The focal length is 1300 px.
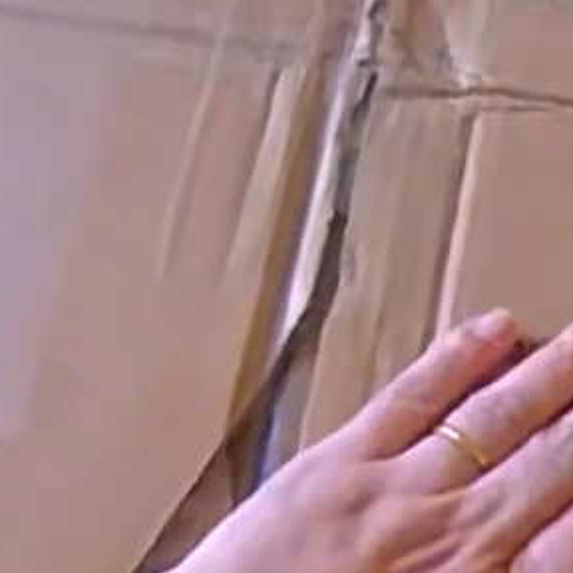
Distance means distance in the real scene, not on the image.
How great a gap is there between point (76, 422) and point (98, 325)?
2.8 centimetres

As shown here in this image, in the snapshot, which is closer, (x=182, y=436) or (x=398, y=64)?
(x=182, y=436)

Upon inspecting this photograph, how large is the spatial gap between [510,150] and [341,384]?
84 mm

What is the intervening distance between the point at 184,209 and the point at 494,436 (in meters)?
0.11

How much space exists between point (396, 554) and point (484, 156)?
127mm

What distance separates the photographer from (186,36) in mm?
394

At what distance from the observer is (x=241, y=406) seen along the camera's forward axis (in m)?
0.34

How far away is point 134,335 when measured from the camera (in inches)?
13.78

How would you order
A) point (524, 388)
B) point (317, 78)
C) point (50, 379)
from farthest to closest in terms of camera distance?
point (317, 78) > point (50, 379) > point (524, 388)

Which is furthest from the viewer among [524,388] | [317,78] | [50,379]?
[317,78]

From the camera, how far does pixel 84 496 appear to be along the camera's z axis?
32.6 centimetres

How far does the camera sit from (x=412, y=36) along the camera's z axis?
0.38 metres

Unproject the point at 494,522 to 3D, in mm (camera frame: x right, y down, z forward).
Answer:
(48, 54, 292)

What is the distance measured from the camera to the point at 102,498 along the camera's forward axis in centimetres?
32.6

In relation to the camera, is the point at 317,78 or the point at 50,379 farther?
the point at 317,78

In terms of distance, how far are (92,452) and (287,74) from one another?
12.5 cm

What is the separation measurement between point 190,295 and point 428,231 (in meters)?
0.07

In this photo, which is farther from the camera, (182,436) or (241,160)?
(241,160)

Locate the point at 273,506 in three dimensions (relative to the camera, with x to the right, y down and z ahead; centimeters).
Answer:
(-0.3, 5.0, 29.7)

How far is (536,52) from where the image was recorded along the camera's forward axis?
376mm

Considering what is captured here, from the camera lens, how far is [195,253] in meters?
0.36

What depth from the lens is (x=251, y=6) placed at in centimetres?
39.7

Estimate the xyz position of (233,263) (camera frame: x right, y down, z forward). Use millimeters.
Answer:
(-14, -6, 358)
